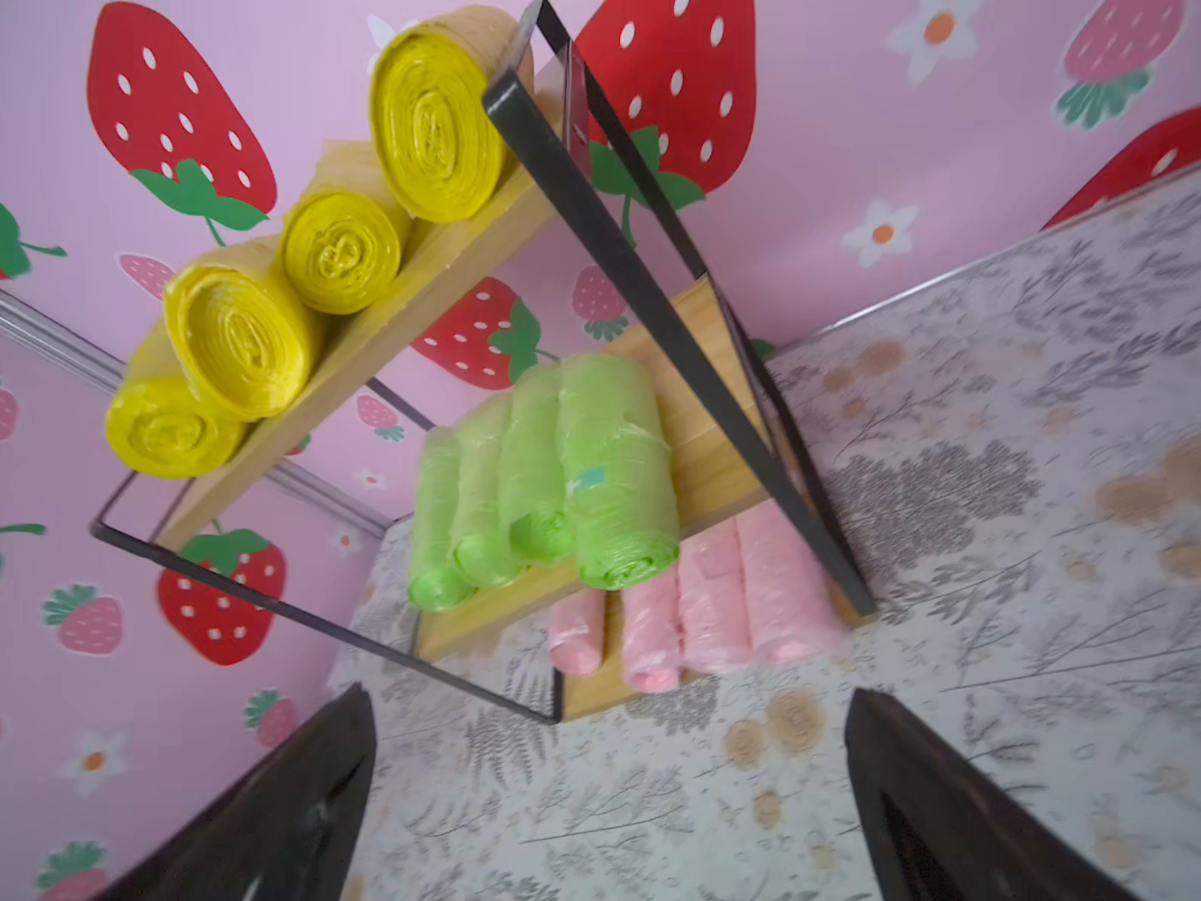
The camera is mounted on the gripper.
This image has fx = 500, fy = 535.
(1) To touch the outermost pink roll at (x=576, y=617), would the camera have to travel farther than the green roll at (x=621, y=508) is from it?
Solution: Yes
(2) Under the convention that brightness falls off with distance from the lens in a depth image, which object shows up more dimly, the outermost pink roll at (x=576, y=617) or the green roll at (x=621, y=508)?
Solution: The outermost pink roll
